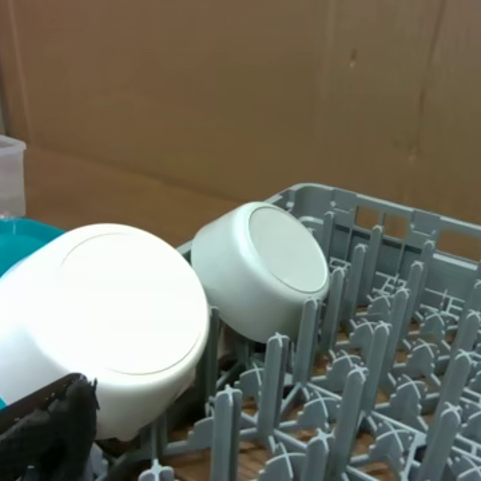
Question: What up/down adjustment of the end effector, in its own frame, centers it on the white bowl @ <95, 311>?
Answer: 54 mm down

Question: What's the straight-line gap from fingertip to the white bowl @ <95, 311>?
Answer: 161 mm

